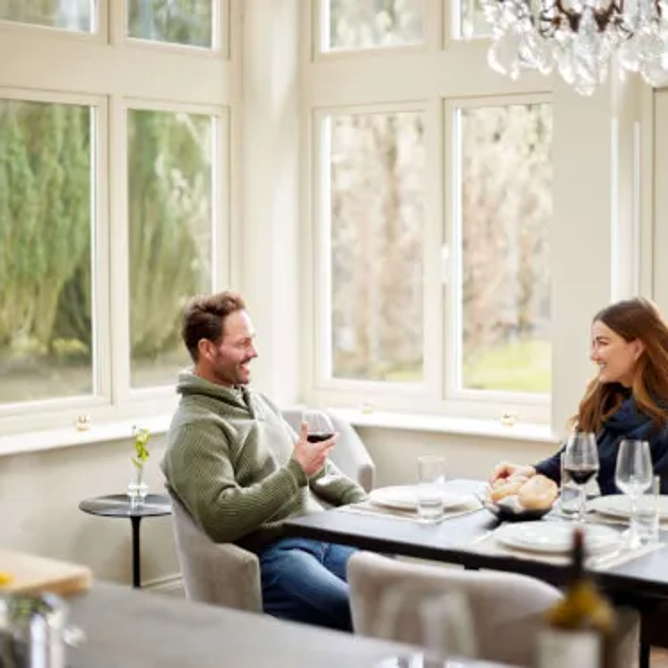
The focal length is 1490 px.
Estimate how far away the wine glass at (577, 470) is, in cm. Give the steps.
Opposite edges: (579, 432), (578, 520)
Physical span ~ 20.7 cm
Span in pixels = sqrt((579 - 578)**2 + (520 - 432)**2) = 88 px
Distance from the camera = focal length * physical span / span in pixels = 1490 * 20.7 / 88 = 350.5 cm
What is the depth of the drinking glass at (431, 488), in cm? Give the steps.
Opposite edges: (431, 455), (431, 521)
Physical span ~ 15.8 cm
Span in pixels = 521 - 455 = 66 px
Distance from the camera = focal length * physical span / span in pixels = 1490 * 15.8 / 66 = 356.7 cm
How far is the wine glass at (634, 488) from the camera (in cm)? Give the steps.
Opposite edges: (634, 439), (634, 546)
Physical span ~ 23.8 cm
Span in pixels = 546 - 439 = 107 px
Distance from the camera = focal length * physical span / span in pixels = 1490 * 23.8 / 107 = 331.4 cm
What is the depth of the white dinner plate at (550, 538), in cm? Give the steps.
Opposite edges: (494, 536), (621, 539)
Physical span ~ 28.8 cm
Span in pixels = sqrt((621 - 494)**2 + (539 - 536)**2) = 127 px
Distance from the camera = focal length * physical span / span in pixels = 1490 * 28.8 / 127 = 337.9 cm
